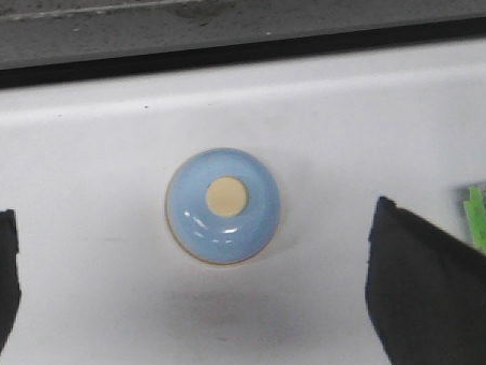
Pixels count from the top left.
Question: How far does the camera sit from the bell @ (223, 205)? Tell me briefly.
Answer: The range from the camera to the bell @ (223, 205) is 25.4 centimetres.

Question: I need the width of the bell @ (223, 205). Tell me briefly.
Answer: The width across the bell @ (223, 205) works out to 5.8 centimetres.

